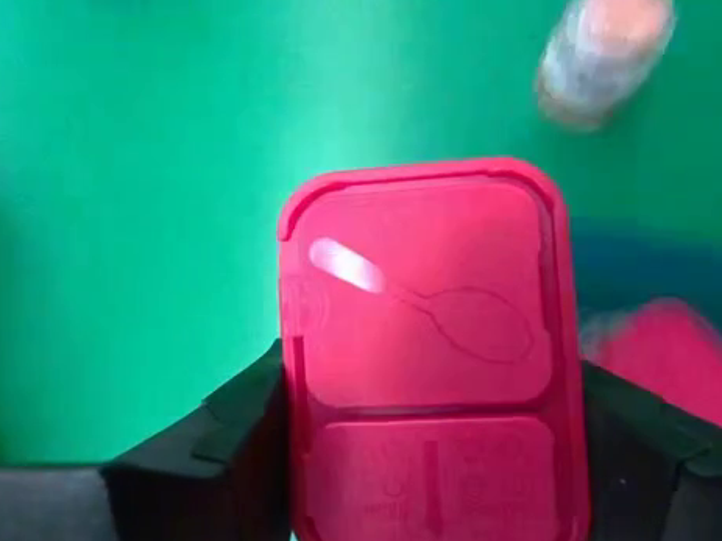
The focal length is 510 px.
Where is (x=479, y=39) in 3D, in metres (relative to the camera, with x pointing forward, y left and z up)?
(0.243, -0.057, 0.111)

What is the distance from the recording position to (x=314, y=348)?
7.8 centimetres

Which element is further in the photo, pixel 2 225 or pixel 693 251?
pixel 2 225

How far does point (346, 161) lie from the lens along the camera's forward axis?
24.6 centimetres

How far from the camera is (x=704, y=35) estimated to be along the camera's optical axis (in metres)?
0.230

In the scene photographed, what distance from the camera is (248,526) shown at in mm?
67

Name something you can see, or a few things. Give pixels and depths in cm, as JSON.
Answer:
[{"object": "pink-red spice packet", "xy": [426, 329], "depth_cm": 7.5}]

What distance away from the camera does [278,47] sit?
0.255m

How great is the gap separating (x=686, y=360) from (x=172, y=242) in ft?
0.727

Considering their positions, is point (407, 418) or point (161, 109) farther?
point (161, 109)

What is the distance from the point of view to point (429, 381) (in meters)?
0.074

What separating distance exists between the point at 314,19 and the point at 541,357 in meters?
0.233

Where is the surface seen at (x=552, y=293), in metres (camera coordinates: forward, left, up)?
(0.073, -0.028, -0.003)

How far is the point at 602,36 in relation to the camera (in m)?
0.175

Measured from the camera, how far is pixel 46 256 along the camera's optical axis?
0.853ft

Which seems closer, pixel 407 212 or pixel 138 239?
pixel 407 212

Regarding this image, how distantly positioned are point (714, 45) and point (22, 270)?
0.354 metres

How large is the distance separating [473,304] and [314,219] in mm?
28
